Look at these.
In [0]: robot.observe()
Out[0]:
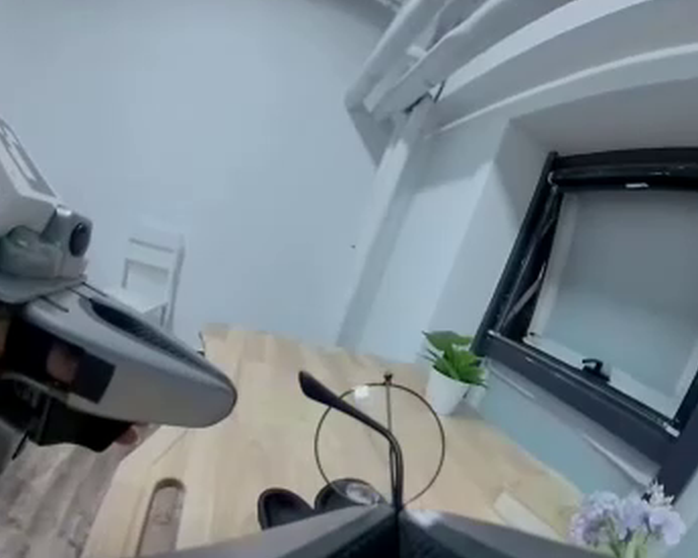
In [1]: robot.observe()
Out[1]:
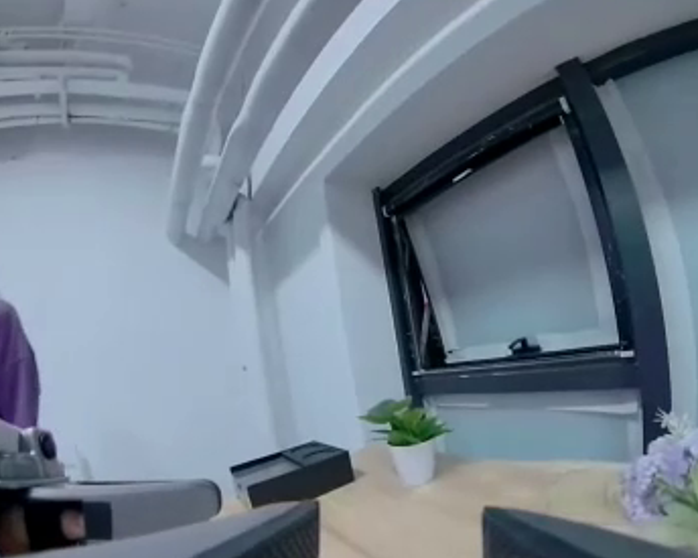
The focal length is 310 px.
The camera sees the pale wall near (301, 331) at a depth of 149.4 cm.
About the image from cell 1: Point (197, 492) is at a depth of 13.1 cm.
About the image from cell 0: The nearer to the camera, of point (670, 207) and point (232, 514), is point (232, 514).
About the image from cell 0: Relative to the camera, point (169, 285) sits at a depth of 190.5 cm.
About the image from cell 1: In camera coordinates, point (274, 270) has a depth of 178.1 cm.
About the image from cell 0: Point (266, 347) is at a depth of 77.5 cm.
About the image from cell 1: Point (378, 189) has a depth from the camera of 145.1 cm.
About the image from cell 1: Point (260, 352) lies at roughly 160.9 cm from the camera.
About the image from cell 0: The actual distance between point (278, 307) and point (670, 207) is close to 208.9 cm.
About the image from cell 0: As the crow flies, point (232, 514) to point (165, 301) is 195.6 cm.
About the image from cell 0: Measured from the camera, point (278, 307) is 205.3 cm away.
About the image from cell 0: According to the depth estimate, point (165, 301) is 190.3 cm from the camera.
